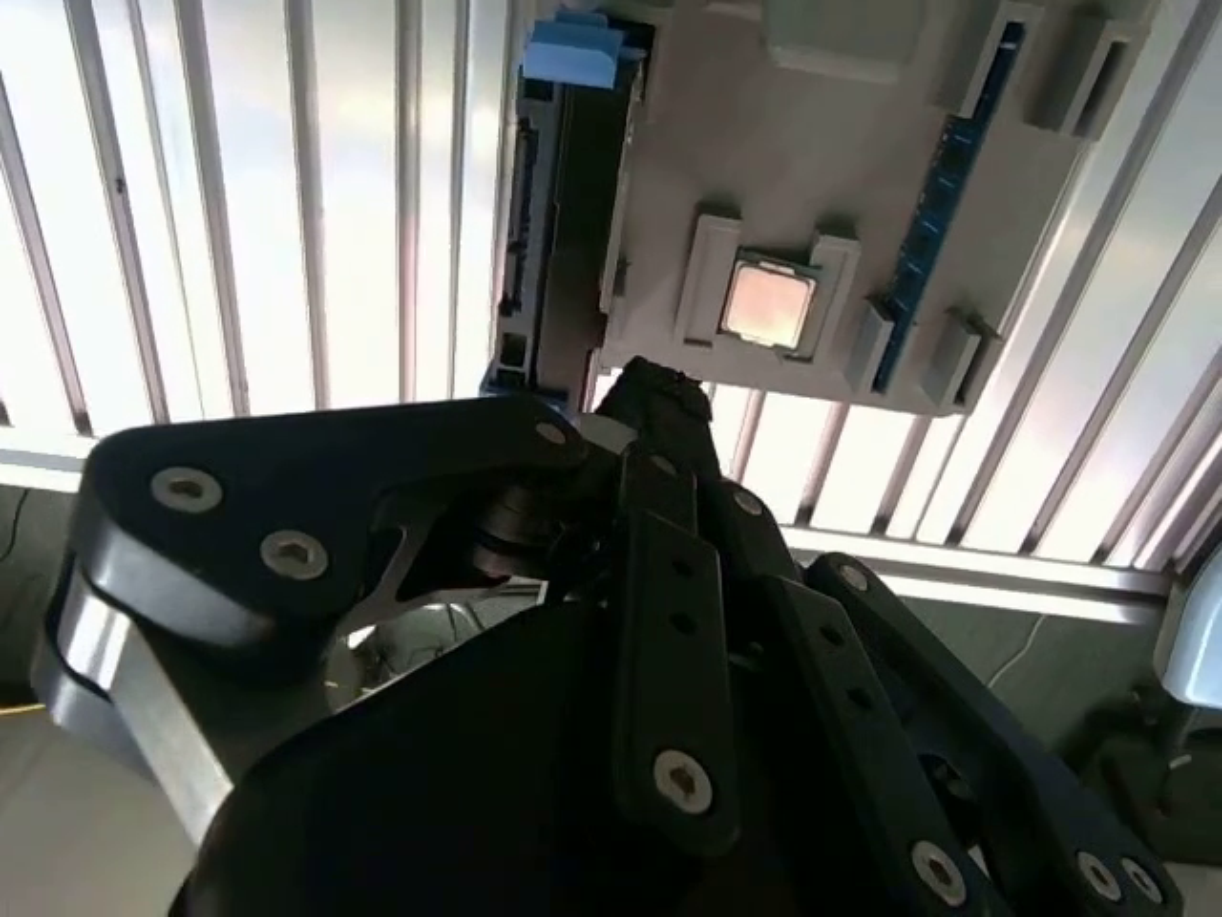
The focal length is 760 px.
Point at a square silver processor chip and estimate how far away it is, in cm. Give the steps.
Location: (770, 297)
Endpoints: (754, 342), (780, 264)
Span in pixels = sqrt((780 - 754)**2 + (342 - 264)**2) = 82 px
Real span ~ 3.3 cm
Depth = focal length * real span / span in pixels = 760 * 3.3 / 82 = 30.6 cm
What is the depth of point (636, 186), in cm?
29.0
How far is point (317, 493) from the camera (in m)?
0.081
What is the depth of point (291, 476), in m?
0.081
